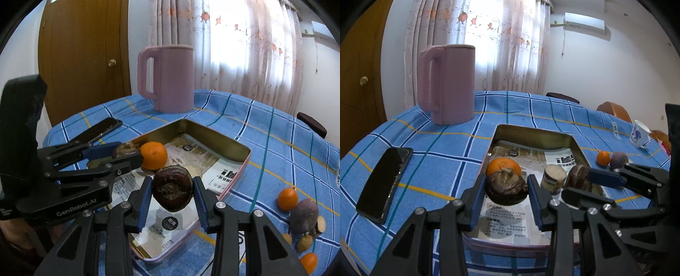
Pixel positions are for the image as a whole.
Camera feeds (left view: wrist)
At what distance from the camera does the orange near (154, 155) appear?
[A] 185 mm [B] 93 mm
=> A
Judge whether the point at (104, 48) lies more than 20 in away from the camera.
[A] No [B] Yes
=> B
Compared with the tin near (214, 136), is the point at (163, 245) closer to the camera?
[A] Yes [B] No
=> A
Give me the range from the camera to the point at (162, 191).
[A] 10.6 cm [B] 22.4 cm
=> A
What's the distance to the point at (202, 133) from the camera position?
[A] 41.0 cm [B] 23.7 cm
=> B
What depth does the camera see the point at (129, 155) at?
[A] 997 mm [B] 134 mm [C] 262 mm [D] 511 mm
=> B
